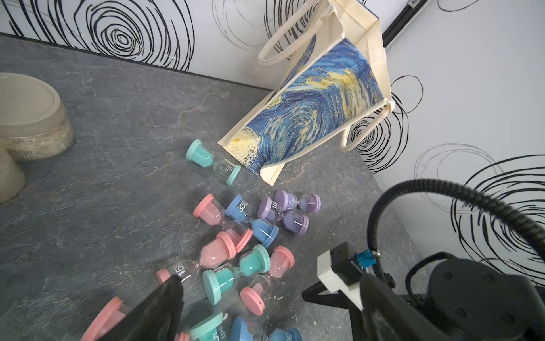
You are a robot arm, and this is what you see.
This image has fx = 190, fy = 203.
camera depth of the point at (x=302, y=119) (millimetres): 362
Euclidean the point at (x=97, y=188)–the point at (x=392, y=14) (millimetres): 906
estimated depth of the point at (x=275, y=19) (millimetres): 521
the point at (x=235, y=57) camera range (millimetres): 562
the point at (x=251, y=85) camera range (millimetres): 656
